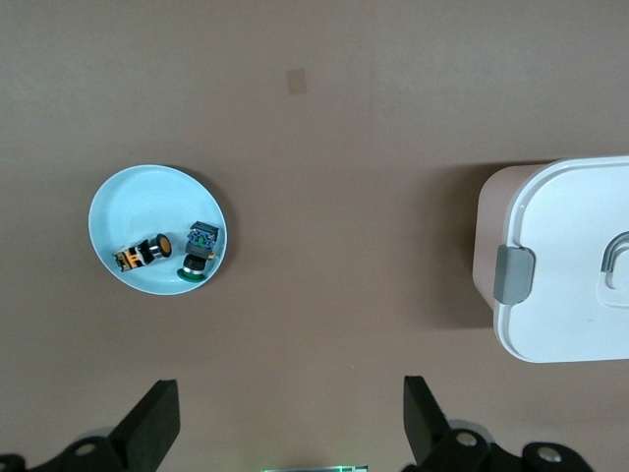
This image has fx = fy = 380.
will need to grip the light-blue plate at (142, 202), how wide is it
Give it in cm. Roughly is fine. around 19cm
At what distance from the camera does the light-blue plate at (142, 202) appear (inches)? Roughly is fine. around 20in
